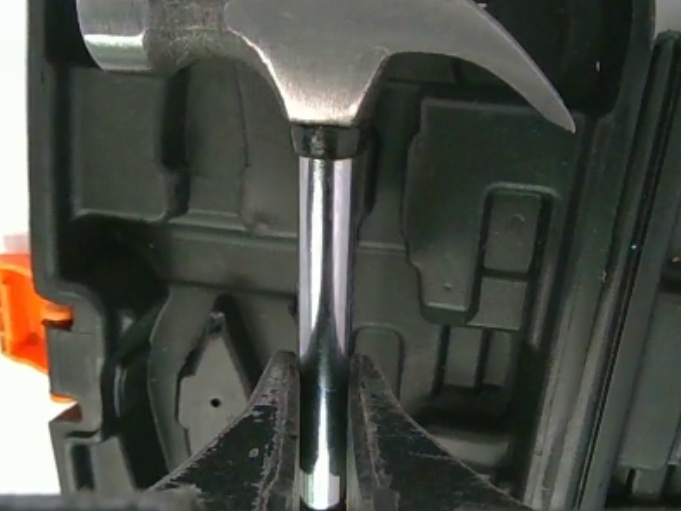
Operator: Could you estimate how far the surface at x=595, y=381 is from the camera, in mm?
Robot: 174mm
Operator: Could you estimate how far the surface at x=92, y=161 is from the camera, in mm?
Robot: 181mm
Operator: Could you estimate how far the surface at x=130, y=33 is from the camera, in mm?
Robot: 102mm
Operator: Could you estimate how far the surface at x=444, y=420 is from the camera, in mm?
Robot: 199mm
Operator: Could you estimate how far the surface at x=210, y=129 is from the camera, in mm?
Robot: 188mm
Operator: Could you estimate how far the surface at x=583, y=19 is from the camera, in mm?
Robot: 169mm
